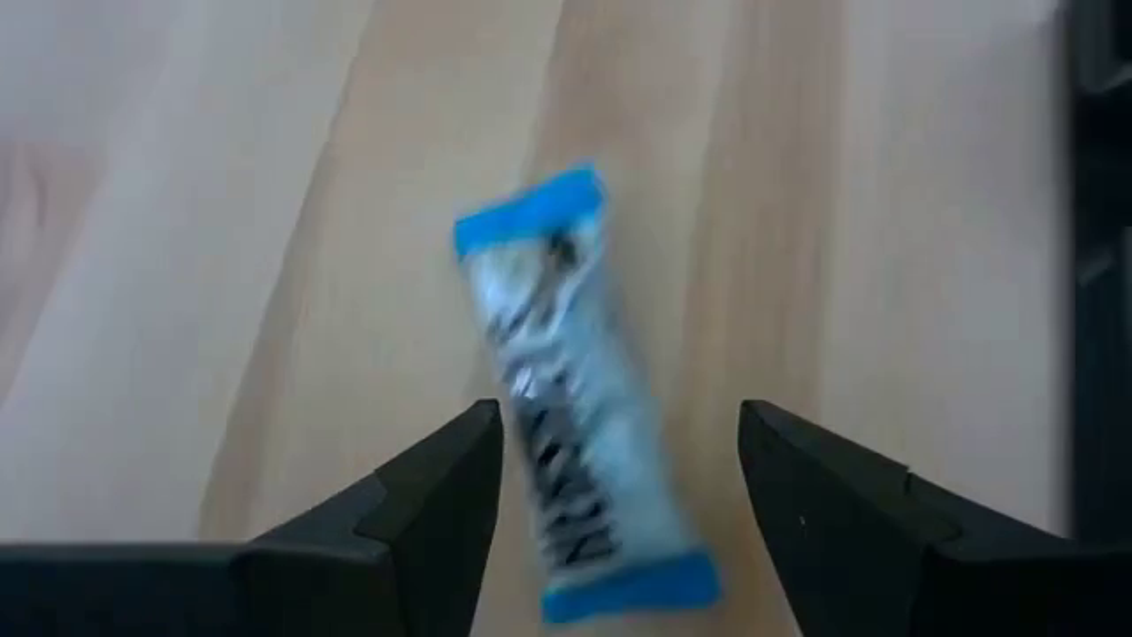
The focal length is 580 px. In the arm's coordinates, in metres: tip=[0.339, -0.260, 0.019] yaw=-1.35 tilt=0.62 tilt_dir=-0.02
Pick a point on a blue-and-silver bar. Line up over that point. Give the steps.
Blue-and-silver bar: pixel (575, 399)
Spot straight below the gripper: (619, 425)
Error right in the picture ≈ -0.009 m
Error up in the picture ≈ 0.005 m
Picture right, in the arm's axes = (cos(yaw), sin(yaw)) = (cos(-1.35), sin(-1.35)) = (0.219, -0.976)
Picture up, in the arm's axes = (-sin(yaw), cos(yaw)) = (0.976, 0.219)
Move = error right × picture right + error up × picture up = -0.009 × (0.219, -0.976) + 0.005 × (0.976, 0.219) = (0.003, 0.010) m
Goal = tip + move = (0.339, -0.260) + (0.003, 0.010) = (0.342, -0.250) m
Distance to move = √(0.003² + 0.010²) = 0.010 m
Already lined up (within 0.02 m)? 0.010 < 0.02, so yes
